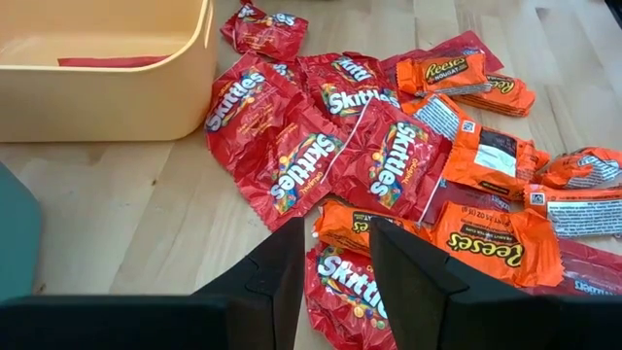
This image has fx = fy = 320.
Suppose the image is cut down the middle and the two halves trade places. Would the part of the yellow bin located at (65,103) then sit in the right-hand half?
Yes.
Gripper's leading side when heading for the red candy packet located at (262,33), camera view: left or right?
Left.
